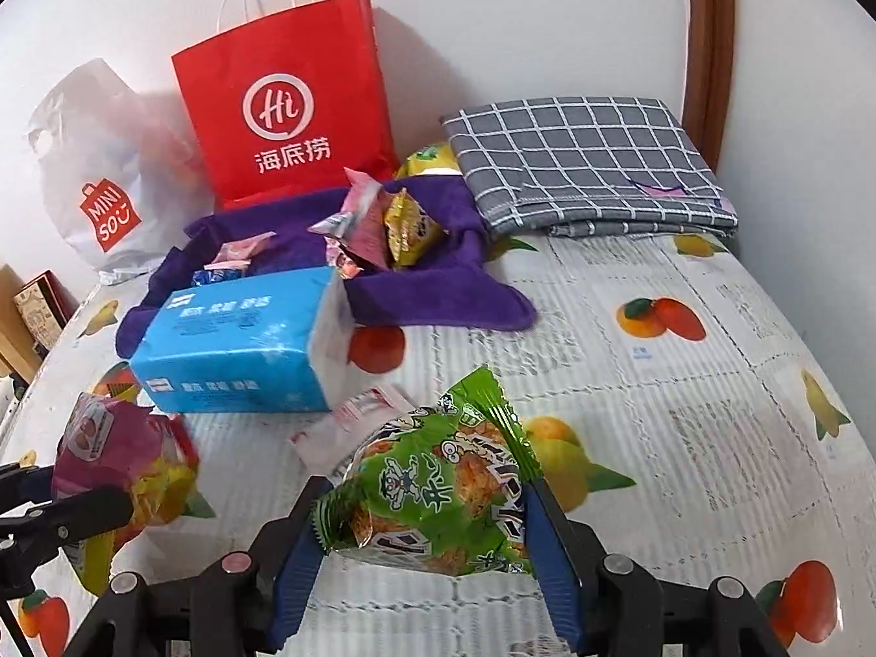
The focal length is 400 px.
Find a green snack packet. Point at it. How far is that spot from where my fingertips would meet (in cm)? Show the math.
Where the fingertips would meet: at (431, 494), depth ≈ 12.9 cm
Green snack packet: at (428, 497), depth ≈ 10.8 cm
Forward = object depth - fingertip depth = 10.8 - 12.9 = -2.1 cm
Right of the fingertips ≈ -0.1 cm
Down from the fingertips ≈ -0.5 cm
Distance = √(forward² + right² + down²) = √((-2.1)² + (-0.1)² + (-0.5)²) = 2.2 cm
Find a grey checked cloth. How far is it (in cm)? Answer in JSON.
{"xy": [565, 166], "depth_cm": 39.5}
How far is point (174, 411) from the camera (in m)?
0.267
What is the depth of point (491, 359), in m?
0.270
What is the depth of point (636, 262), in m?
0.333
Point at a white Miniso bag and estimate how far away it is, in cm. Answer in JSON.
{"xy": [121, 184], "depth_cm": 34.1}
